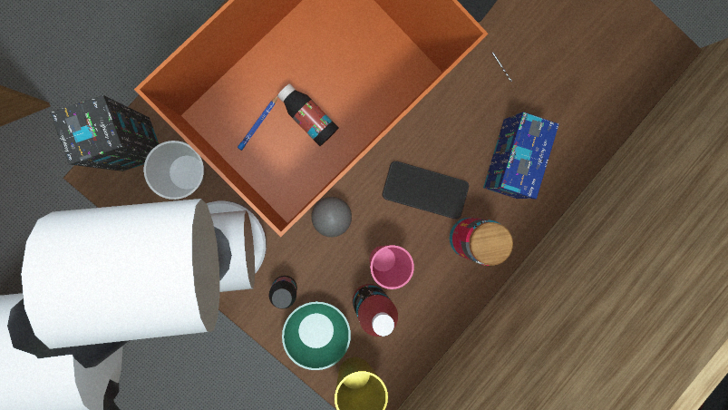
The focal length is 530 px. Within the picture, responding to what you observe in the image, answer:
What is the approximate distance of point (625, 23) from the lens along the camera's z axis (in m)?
0.947

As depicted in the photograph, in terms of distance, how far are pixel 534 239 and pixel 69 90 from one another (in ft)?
5.175

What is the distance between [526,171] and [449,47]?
9.07 inches

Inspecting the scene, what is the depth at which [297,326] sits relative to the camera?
0.890 metres

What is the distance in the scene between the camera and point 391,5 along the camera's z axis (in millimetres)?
858

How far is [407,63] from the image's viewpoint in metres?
0.904

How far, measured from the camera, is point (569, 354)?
0.641 m

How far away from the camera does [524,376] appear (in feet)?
2.240

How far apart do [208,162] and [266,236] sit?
0.252 m

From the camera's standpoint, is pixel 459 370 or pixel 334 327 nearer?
pixel 459 370

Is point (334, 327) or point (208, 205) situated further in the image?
point (334, 327)

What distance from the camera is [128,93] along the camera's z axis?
175.5cm

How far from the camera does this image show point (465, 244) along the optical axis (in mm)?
822

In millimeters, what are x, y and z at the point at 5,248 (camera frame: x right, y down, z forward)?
(-1191, 143, 1723)

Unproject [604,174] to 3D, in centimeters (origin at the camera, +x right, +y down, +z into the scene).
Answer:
(41.6, -5.3, 92.4)

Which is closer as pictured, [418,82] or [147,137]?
[147,137]

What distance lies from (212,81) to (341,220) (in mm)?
310
